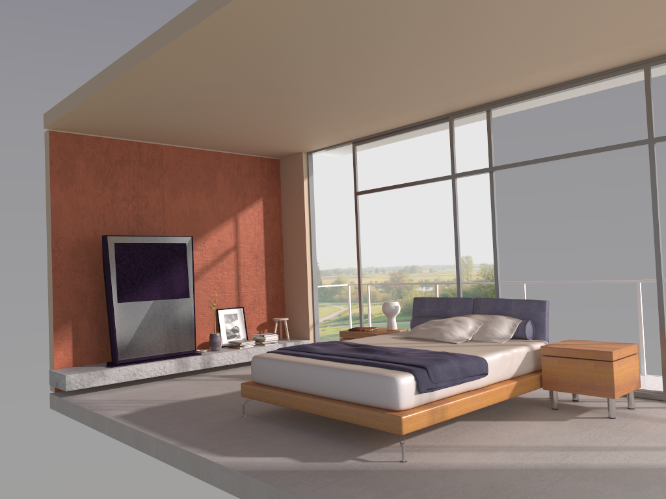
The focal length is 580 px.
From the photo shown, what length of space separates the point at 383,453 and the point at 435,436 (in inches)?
21.6

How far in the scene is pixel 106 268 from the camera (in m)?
6.96

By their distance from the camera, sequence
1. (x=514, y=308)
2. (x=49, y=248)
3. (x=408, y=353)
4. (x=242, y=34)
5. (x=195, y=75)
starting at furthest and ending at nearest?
(x=49, y=248) > (x=514, y=308) > (x=195, y=75) > (x=408, y=353) > (x=242, y=34)

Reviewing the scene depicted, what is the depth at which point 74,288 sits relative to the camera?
7066 millimetres

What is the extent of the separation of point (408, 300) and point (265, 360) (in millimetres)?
21188

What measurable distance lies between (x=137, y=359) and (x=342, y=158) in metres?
19.9

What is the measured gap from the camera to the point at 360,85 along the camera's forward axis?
577cm

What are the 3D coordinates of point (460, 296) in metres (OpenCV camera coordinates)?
(1.53, 0.56, 6.89)

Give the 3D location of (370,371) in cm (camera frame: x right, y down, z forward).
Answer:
(28, 90, 426)

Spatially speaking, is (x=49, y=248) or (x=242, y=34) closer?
(x=242, y=34)

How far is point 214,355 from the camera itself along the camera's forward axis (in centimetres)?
767

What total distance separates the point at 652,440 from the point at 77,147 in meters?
6.79

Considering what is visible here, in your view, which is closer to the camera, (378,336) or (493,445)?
(493,445)

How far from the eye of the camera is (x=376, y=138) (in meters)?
7.93

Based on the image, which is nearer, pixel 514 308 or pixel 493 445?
pixel 493 445

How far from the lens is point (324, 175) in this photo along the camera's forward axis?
1021 inches

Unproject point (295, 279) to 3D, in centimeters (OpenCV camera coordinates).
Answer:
(-59, 47, 904)

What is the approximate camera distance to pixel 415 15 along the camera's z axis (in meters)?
4.22

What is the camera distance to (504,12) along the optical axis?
166 inches

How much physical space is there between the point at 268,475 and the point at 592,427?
259 cm

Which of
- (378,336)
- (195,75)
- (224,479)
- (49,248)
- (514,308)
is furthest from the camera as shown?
(49,248)

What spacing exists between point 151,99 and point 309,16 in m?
2.47

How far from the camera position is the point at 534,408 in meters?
5.21
